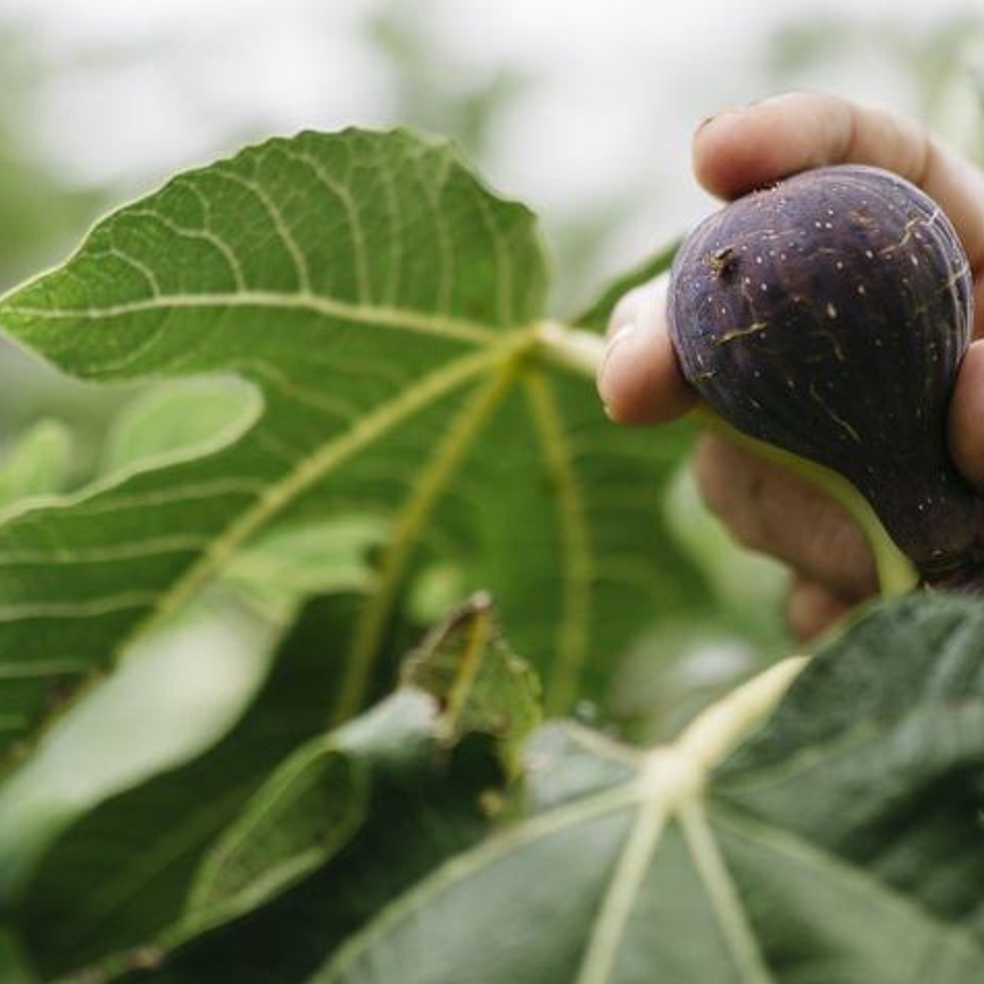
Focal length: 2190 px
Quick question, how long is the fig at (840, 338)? 61 mm
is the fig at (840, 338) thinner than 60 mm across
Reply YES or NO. YES
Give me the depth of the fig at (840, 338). 310 mm
